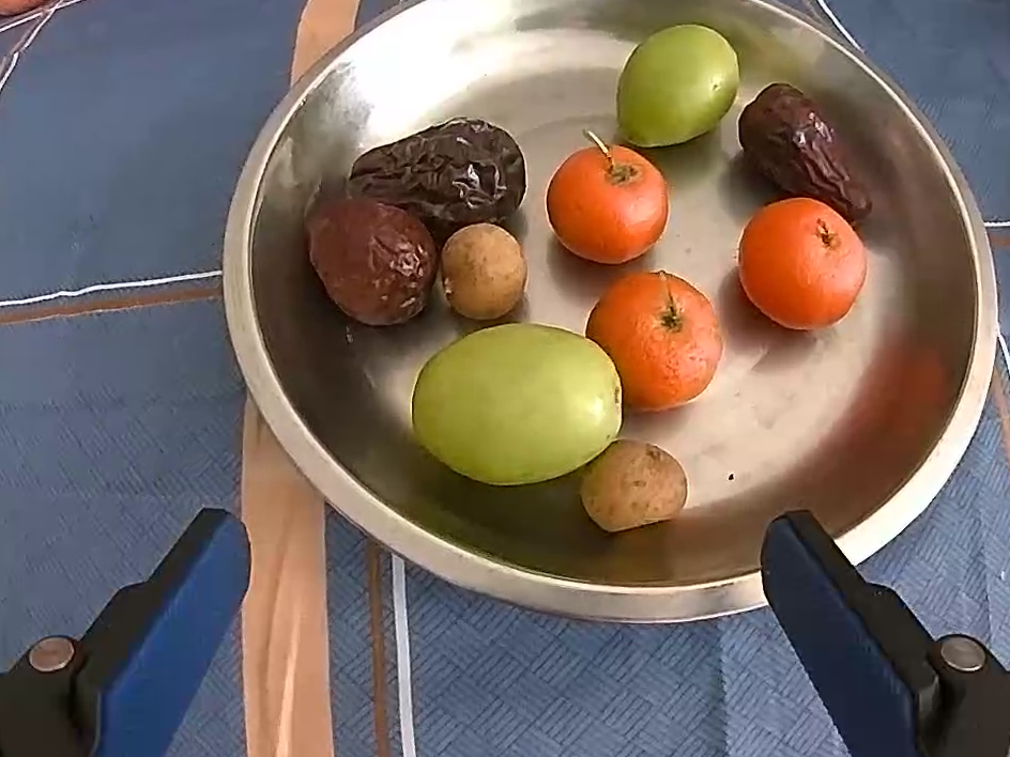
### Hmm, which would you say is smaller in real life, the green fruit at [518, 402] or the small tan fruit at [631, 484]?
The small tan fruit.

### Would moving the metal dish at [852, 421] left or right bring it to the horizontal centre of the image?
Left.

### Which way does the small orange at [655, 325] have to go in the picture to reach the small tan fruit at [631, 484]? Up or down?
Down.

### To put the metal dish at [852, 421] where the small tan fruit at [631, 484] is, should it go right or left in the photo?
Left.

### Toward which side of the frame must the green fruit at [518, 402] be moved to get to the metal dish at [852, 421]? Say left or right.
Right.

